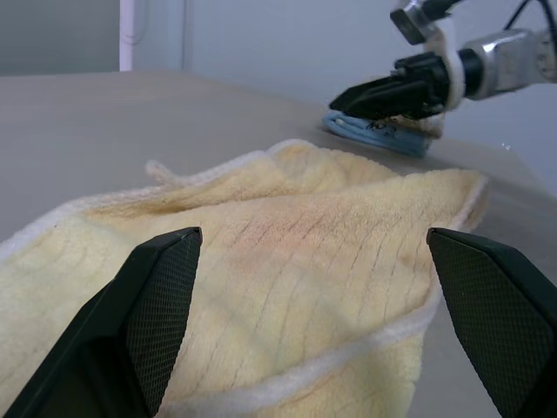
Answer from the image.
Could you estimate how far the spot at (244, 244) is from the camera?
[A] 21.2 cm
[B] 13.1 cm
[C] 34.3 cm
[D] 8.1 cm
[A]
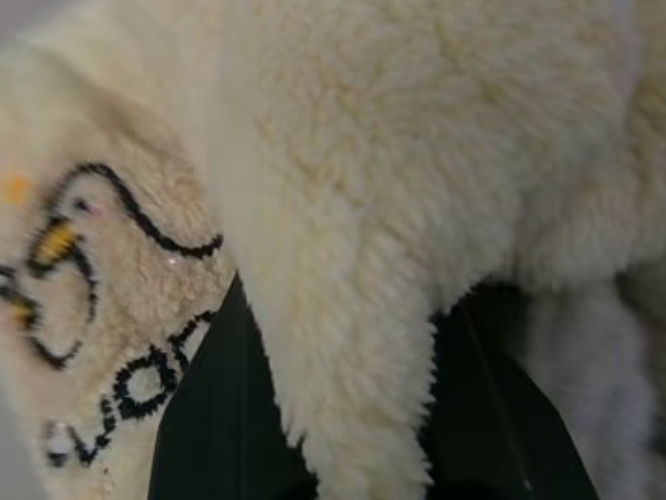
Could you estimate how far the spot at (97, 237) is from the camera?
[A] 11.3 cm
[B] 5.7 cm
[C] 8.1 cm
[A]
